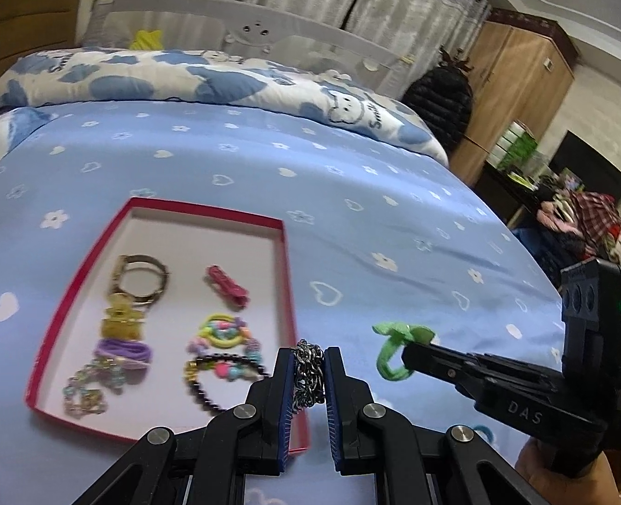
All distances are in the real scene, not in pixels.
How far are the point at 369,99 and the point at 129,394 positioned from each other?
4.442 ft

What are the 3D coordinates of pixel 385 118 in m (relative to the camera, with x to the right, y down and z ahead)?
(0.316, -0.581, 1.100)

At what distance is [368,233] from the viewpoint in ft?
1.578

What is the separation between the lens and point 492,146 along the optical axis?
1.806 metres

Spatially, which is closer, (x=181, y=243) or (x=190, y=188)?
(x=181, y=243)

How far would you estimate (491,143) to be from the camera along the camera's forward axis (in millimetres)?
1810

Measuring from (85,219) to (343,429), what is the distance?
39.0cm

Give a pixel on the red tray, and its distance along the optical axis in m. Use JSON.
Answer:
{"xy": [251, 239], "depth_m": 0.366}

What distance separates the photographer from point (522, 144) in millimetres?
1666

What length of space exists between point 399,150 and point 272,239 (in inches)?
37.91

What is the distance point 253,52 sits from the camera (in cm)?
124.0

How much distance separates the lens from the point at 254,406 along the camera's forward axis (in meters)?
0.072

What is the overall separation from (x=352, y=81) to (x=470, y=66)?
1410 mm

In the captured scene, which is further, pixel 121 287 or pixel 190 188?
pixel 190 188

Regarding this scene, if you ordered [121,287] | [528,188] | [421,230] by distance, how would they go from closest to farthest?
[121,287] → [421,230] → [528,188]

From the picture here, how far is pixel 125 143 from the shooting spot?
45.8 cm

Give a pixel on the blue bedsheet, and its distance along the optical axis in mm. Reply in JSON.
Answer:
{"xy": [212, 152], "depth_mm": 526}

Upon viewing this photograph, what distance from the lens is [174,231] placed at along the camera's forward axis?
1.083ft

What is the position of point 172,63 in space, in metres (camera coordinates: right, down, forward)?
(-0.463, -0.666, 0.740)
